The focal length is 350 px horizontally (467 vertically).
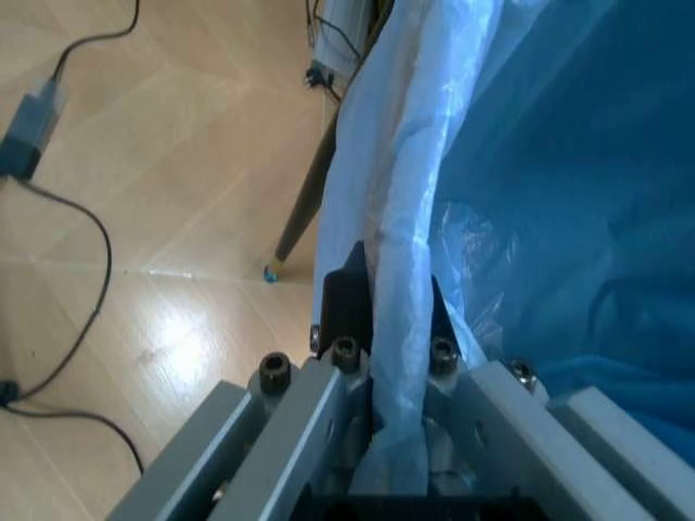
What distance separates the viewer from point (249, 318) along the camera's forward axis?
809 millimetres

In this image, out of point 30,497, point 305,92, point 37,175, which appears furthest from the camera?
point 305,92

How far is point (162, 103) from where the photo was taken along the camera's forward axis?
840mm

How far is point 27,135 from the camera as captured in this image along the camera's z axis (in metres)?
0.71

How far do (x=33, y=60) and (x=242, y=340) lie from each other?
0.65m

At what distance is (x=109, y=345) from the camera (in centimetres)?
70.6

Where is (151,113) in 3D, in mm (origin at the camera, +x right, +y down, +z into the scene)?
(-465, -260, 826)

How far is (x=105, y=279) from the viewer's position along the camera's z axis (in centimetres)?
72.8

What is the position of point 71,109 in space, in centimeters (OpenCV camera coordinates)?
(-61.4, -25.0, 77.1)

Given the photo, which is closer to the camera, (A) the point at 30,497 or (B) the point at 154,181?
(A) the point at 30,497

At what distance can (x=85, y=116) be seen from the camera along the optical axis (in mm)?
778

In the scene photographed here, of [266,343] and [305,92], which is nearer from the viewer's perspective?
[266,343]

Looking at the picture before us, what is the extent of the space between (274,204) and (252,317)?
0.718 feet

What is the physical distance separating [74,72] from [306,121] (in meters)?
0.54

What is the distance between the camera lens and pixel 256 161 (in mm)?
890

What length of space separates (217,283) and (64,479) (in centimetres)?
38.2

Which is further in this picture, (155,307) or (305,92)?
(305,92)

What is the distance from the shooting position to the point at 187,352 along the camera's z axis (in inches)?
29.60

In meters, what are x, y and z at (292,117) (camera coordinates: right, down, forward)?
(-0.149, -0.287, 0.947)

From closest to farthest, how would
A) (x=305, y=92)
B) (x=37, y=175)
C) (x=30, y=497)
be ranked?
(x=30, y=497), (x=37, y=175), (x=305, y=92)

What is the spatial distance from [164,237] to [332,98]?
1.734 ft

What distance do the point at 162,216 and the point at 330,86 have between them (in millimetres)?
517

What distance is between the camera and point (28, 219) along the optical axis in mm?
703
